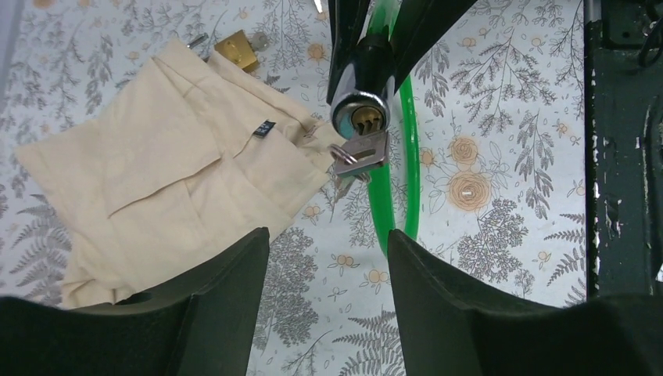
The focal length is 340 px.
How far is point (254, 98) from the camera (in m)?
0.36
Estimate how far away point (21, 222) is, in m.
0.41
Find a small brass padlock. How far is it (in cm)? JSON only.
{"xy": [233, 47], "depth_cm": 38.3}
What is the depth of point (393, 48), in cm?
14.7
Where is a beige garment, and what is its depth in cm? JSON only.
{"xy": [162, 180], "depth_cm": 31.5}
